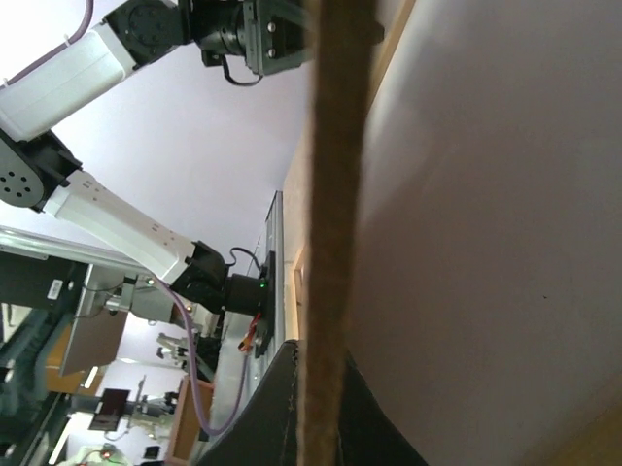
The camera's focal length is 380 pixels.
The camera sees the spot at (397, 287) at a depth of 218 mm.
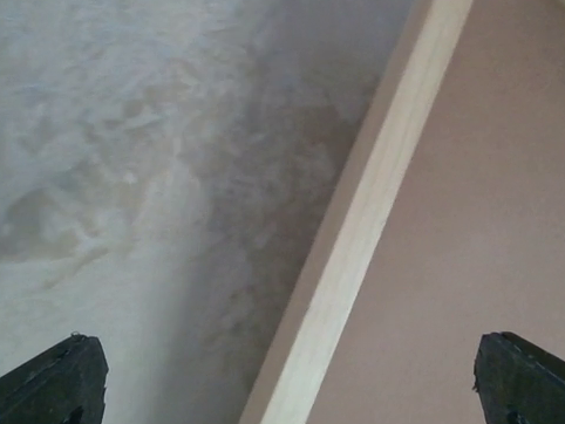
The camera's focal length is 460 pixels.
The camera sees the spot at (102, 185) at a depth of 171 mm.
